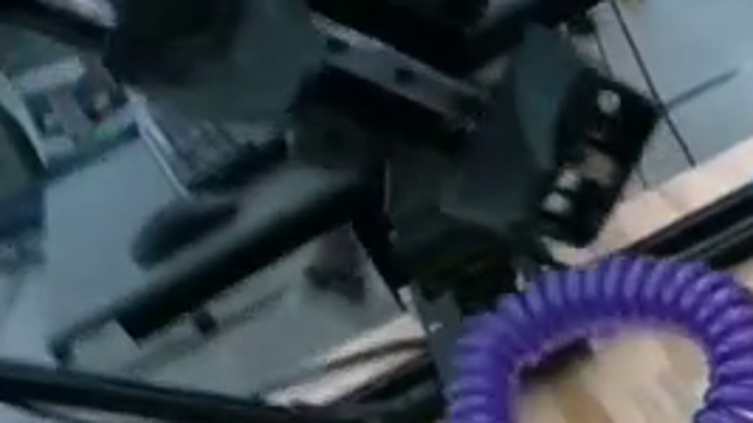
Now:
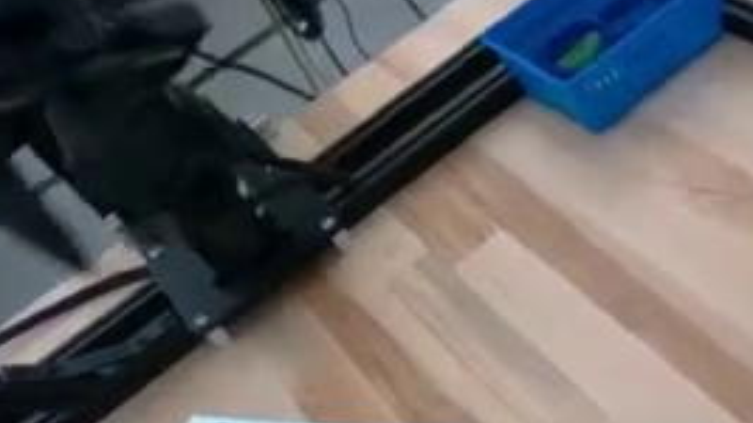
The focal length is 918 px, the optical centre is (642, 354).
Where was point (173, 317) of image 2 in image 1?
[436, 385]
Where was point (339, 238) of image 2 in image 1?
[594, 340]
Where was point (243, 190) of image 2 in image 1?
[520, 283]
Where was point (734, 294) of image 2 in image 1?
out of view
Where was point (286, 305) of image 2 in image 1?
[534, 393]
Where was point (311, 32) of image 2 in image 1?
hidden
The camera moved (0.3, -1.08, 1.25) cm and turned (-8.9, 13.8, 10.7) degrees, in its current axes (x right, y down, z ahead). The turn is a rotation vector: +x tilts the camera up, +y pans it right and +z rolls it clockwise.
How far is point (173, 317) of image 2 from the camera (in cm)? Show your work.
Same point in image 1: (436, 385)
Lens distortion: small
With the camera's turn undone = (436, 385) rotated by (8.9, -13.8, -10.7) degrees = (182, 302)
Shift in y = 302 - 317 = -15 px
Pixels from centre = 302 - 354 = -52 px
Depth = (focal length * move down - pixels from centre * move ahead) / shift = (918 * (-1.08) - (-52) * 1.25) / (-15) = (-991.44 - (-65)) / (-15) = -926.44 / (-15) = 61.8 cm
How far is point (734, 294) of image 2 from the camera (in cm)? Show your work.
Same point in image 1: out of view, so can't triangulate
Depth: about 52.8 cm
